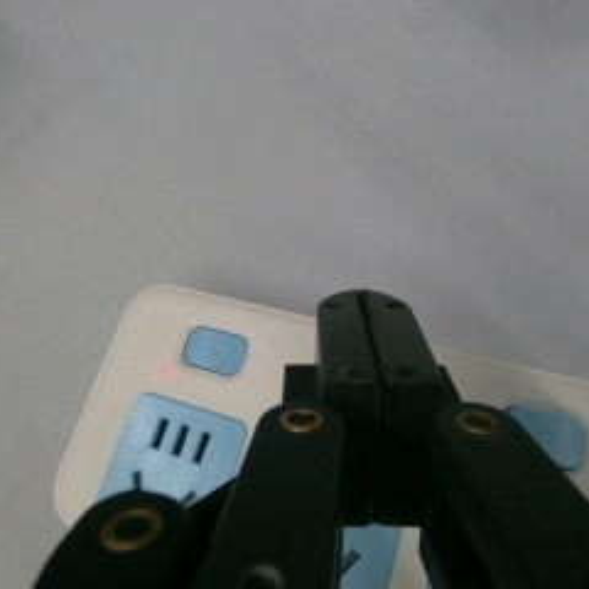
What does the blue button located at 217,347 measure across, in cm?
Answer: 1.2 cm
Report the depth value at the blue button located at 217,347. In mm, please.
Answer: 146 mm
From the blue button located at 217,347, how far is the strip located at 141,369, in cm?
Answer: 2.3 cm
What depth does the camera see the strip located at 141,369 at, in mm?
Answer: 149 mm
